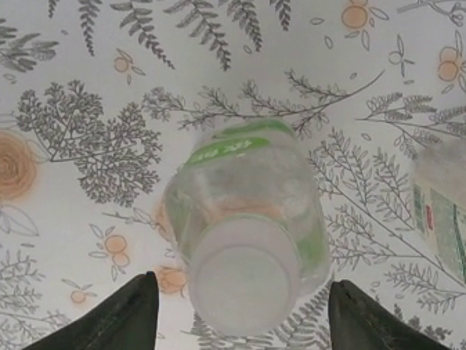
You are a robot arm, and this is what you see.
**Question:** How far from the camera would you say the white cap @ (244, 287) is? Give it in cm. A rough figure will do.
**Answer:** Its depth is about 16 cm.

